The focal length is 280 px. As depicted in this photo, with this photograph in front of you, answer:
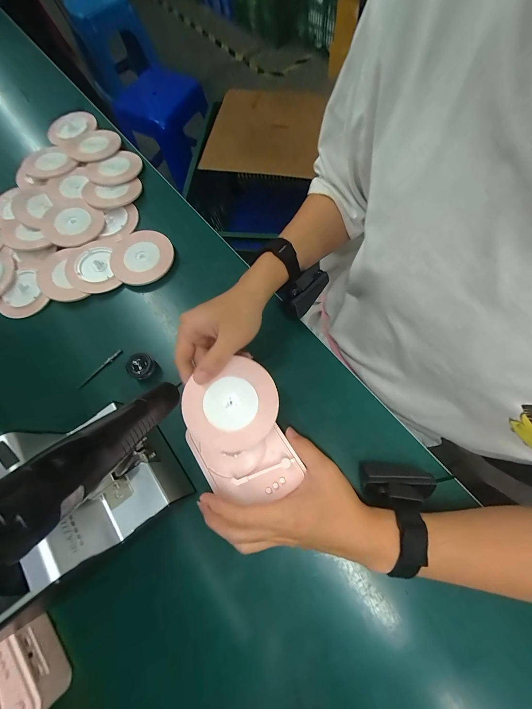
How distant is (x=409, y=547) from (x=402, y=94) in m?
0.364

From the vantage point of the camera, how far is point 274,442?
1.004 feet

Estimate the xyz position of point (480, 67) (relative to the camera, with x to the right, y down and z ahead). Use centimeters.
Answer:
(11.5, -15.4, 14.8)

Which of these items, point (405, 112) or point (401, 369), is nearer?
point (405, 112)

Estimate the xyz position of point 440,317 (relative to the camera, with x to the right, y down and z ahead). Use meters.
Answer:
(0.151, -0.032, 0.239)

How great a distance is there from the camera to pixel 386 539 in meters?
0.263

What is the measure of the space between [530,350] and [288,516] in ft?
0.766

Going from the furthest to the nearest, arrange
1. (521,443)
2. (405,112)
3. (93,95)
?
(93,95)
(521,443)
(405,112)

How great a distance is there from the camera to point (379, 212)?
238 mm

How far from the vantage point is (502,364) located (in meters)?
0.208

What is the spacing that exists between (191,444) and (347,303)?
27.8 centimetres

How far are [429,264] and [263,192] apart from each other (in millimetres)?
1272

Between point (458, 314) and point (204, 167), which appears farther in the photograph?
point (204, 167)

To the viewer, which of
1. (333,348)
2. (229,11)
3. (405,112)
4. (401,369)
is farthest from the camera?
(229,11)

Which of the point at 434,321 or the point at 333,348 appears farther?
the point at 333,348

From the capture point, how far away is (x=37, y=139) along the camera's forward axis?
1.092m

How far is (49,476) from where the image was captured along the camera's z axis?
154 mm

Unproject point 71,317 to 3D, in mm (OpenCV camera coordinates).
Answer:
(-299, -56, 424)

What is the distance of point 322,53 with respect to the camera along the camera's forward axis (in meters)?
1.619

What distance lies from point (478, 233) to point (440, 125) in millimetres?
73

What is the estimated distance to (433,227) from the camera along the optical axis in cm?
20.2

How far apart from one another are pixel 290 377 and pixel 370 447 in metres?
0.135

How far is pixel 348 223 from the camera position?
1.237 feet
